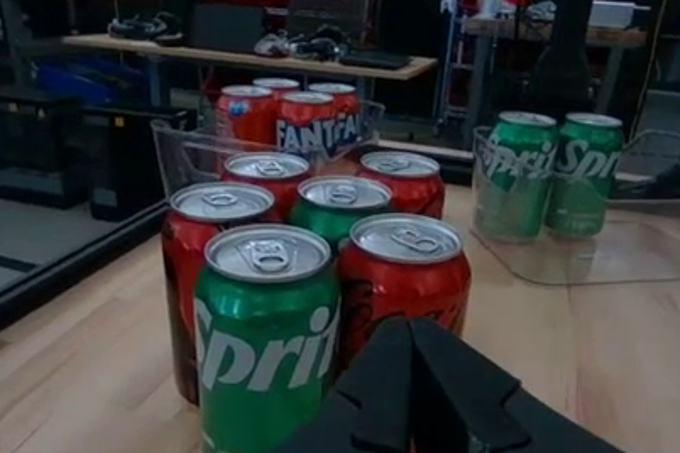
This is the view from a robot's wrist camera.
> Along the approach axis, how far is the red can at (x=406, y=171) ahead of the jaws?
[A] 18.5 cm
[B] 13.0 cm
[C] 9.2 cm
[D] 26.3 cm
[D]
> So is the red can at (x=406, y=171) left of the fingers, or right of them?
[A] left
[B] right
[B]
